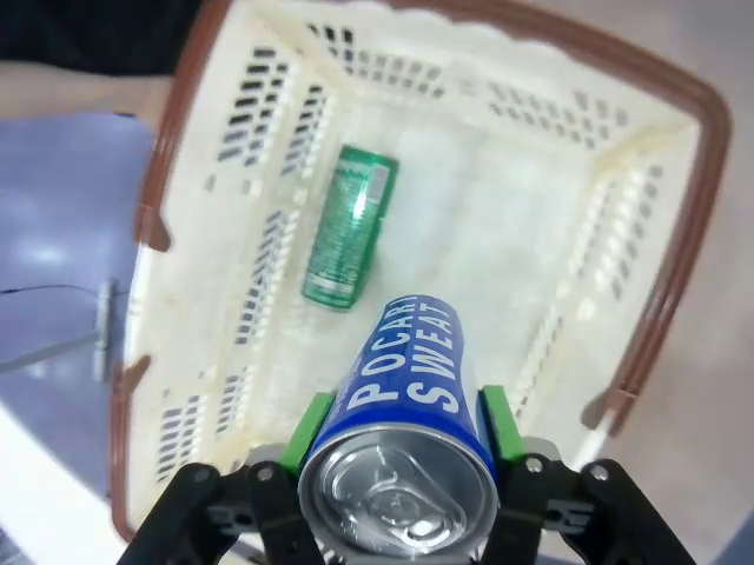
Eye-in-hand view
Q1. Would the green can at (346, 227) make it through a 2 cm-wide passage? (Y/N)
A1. N

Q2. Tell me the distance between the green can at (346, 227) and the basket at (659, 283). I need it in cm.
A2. 22.9 cm

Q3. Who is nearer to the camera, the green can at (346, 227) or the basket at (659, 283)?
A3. The basket

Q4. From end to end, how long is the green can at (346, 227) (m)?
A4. 0.123 m

